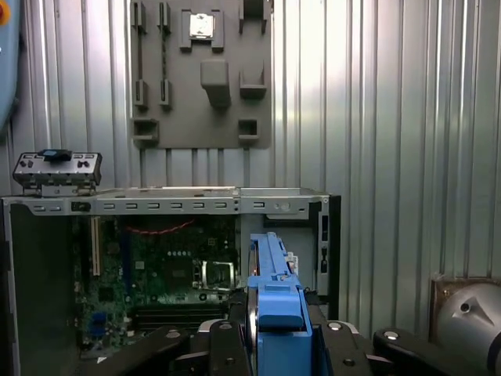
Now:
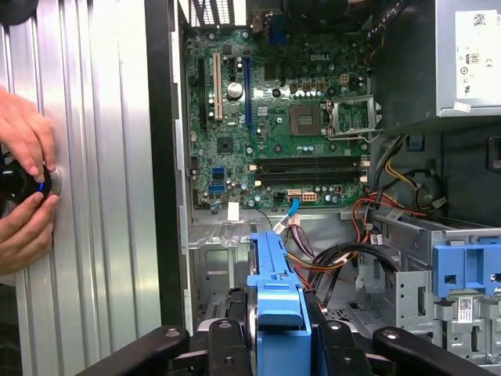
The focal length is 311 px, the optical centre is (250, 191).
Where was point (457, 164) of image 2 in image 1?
hidden
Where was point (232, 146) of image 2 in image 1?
[112, 295]
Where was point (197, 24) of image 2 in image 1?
hidden
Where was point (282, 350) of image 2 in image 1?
moved
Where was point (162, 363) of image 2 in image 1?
on the gripper
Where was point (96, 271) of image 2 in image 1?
out of view
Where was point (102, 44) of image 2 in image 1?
out of view
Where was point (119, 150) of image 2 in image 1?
hidden
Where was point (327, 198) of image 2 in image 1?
hidden
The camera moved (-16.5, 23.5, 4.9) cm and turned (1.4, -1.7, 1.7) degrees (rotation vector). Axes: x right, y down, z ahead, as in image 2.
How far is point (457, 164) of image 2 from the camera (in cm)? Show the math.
In image 1: hidden, so can't triangulate
Depth ≈ 40.0 cm
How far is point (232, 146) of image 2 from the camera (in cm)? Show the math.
In image 1: (112, 295)
Lens distortion: small
Without the rotation = (112, 295) rotated by (-1.4, 1.7, -1.7) degrees = (125, 306)
Parallax in y = 306 - 146 = 160 px
Pixels from centre = 306 - 191 = 115 px
Depth = (focal length * move down - pixels from centre * move ahead) / parallax = (311 * 23.5 - 115 * 4.9) / 160 = (7308.5 - 563.5) / 160 = 6745 / 160 = 42.2 cm
